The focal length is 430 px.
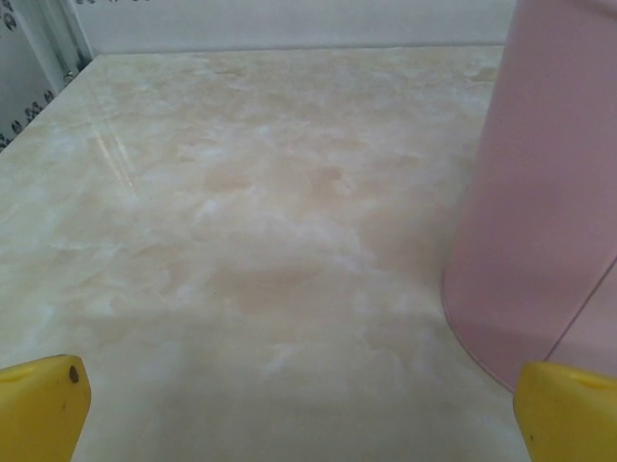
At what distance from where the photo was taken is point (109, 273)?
22.1cm

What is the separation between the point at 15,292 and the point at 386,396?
189mm

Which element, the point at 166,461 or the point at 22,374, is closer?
the point at 22,374

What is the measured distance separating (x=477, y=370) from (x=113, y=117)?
0.31 meters

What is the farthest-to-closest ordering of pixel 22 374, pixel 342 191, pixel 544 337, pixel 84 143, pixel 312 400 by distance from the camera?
pixel 84 143 > pixel 342 191 > pixel 312 400 > pixel 544 337 > pixel 22 374

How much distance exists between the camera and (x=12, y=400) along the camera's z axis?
2.80 inches

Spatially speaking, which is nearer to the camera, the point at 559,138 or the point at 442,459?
the point at 559,138

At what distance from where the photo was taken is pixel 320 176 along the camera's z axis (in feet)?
0.87

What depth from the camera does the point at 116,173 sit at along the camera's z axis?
0.28 meters

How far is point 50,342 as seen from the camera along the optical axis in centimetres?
19.5

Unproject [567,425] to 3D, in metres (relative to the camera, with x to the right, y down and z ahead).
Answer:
(0.047, 0.035, 0.079)

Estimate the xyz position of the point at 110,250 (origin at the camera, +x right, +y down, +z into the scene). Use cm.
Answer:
(-10.9, 1.0, 23.3)

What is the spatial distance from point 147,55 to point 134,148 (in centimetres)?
16.1

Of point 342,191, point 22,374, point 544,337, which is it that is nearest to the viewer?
point 22,374

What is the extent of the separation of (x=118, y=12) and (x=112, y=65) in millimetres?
70

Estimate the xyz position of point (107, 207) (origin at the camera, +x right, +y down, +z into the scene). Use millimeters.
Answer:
(-122, -14, 257)

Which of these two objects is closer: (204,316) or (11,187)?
(204,316)

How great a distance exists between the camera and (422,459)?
153 mm

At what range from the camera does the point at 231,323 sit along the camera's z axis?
0.643 feet

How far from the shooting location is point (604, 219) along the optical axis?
104 mm

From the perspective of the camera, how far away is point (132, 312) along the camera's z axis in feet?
0.67

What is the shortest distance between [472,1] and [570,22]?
0.35 metres

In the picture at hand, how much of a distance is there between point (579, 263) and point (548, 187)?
0.02m
